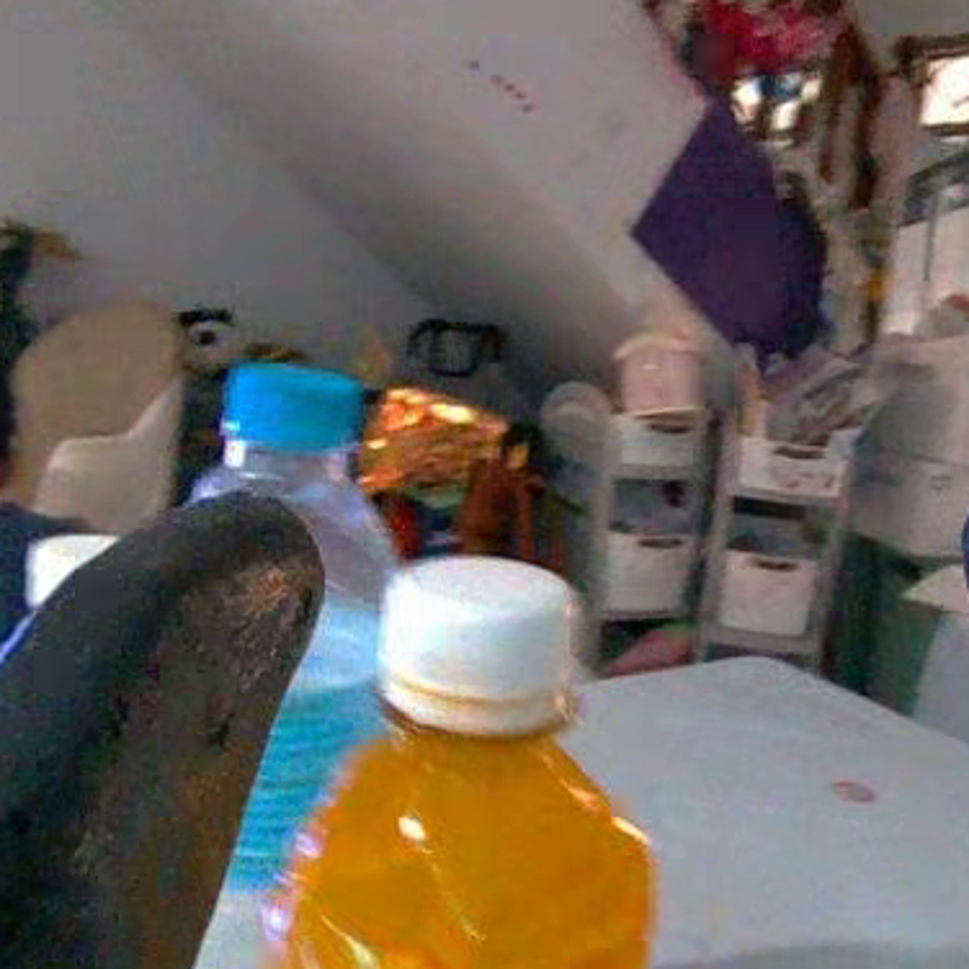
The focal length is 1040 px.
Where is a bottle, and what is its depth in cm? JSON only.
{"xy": [454, 903], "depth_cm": 14.6}
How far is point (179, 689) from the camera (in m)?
0.070
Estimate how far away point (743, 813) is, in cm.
53.3
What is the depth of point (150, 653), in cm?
6.7
